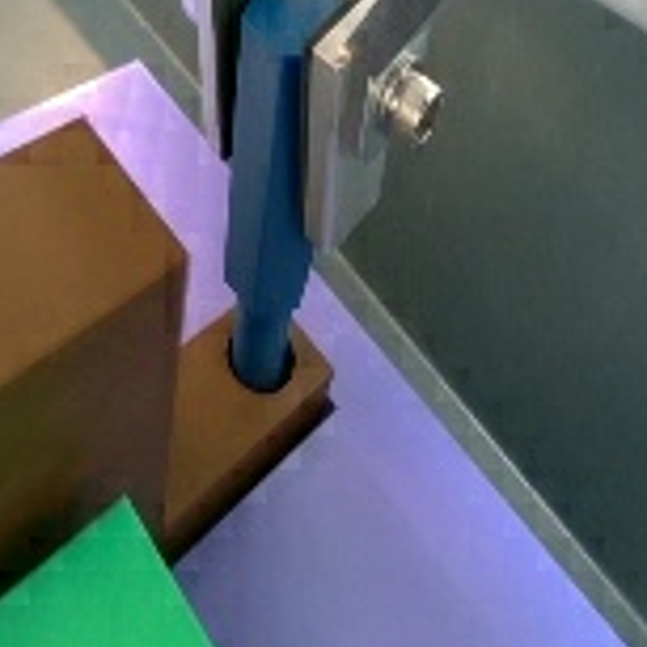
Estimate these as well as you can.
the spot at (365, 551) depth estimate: 17 centimeters
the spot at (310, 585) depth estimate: 16 centimeters
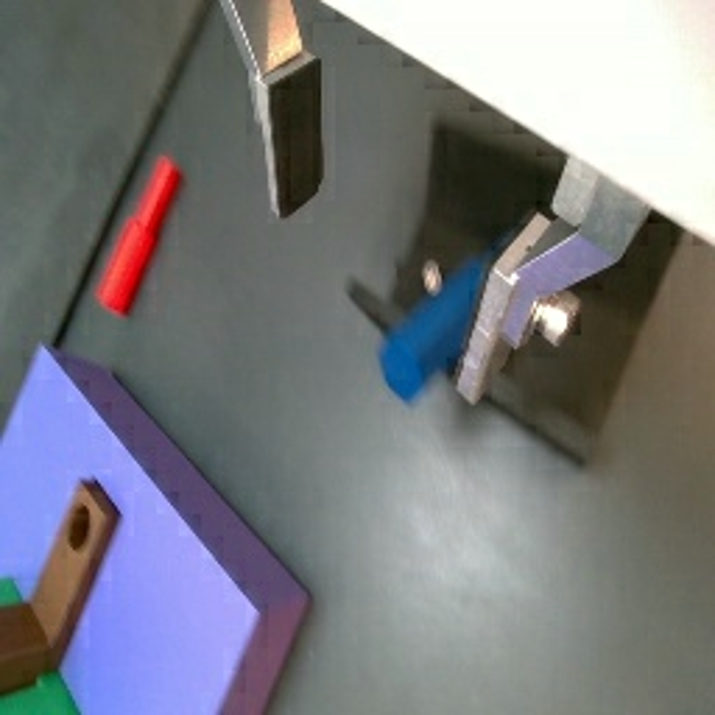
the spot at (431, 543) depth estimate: 23 centimeters
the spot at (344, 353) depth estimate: 27 centimeters
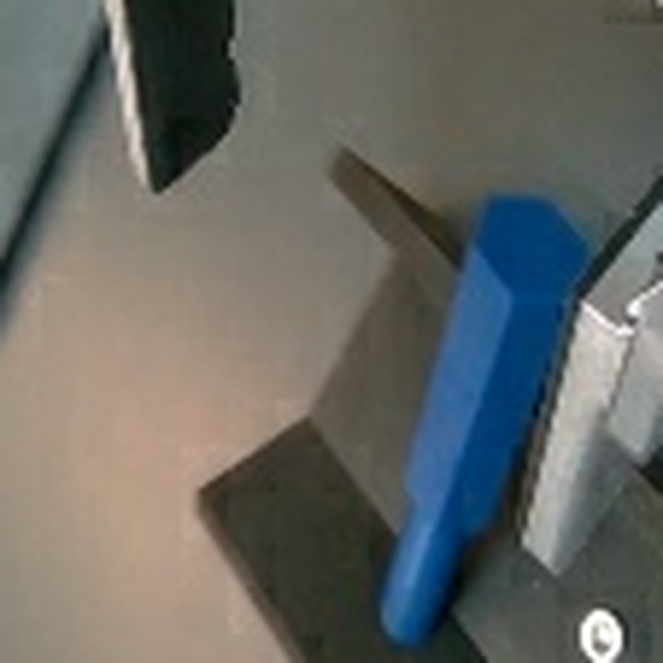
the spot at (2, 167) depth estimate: 36 centimeters
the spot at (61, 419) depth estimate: 34 centimeters
